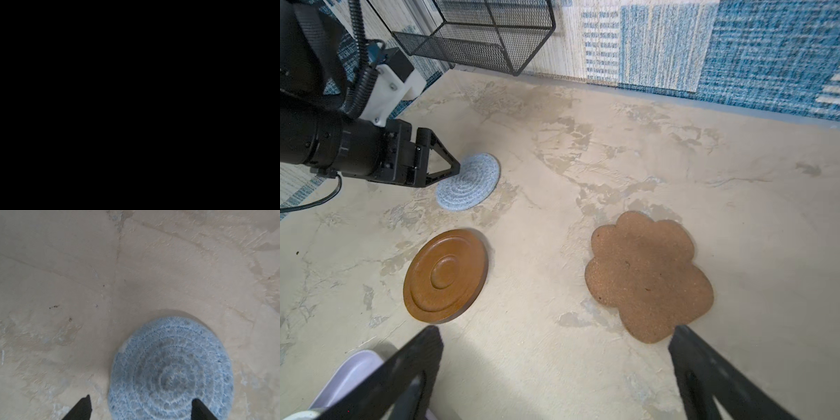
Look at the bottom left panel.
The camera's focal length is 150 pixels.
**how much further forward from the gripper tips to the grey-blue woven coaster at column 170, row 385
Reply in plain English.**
0.026 m ahead.

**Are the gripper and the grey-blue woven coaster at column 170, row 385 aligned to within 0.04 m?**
Yes.

